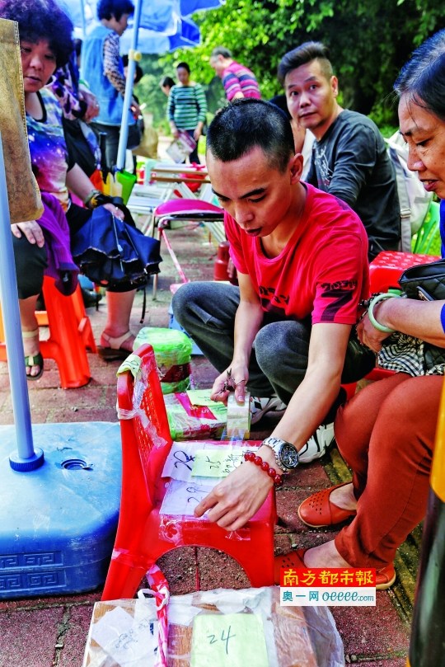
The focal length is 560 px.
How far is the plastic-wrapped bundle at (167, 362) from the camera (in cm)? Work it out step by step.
Edges: (164, 327), (164, 394)
Actual size ≈ 30.3 cm
Size in pixels = 394 - 327 = 67 px
Depth = focal length × actual size / size in pixels = 560 × 30.3 / 67 = 253.3 cm
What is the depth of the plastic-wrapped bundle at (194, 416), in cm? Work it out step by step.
Edges: (167, 416), (226, 416)
Actual size ≈ 23.3 cm
Size in pixels = 226 - 167 = 59 px
Depth = focal length × actual size / size in pixels = 560 × 23.3 / 59 = 221.2 cm
